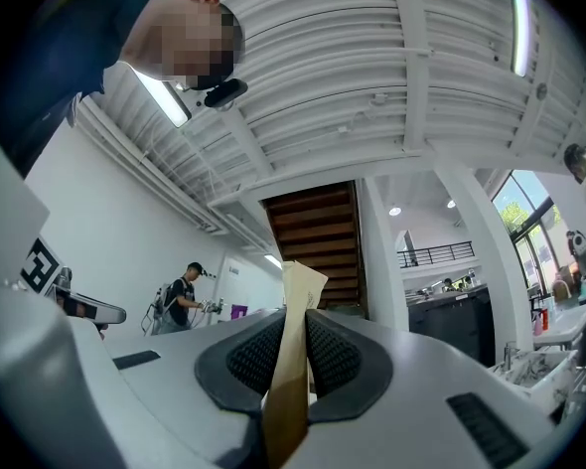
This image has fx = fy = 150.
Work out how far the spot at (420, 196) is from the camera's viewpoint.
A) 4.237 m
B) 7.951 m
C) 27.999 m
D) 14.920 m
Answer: A
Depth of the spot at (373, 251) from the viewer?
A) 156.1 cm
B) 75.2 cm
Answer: A
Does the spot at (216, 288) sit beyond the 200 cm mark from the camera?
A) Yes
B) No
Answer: A
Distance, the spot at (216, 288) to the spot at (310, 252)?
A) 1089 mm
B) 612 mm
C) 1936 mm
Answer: C
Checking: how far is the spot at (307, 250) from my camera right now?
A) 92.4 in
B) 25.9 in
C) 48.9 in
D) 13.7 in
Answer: A
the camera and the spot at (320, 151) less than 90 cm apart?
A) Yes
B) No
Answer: B
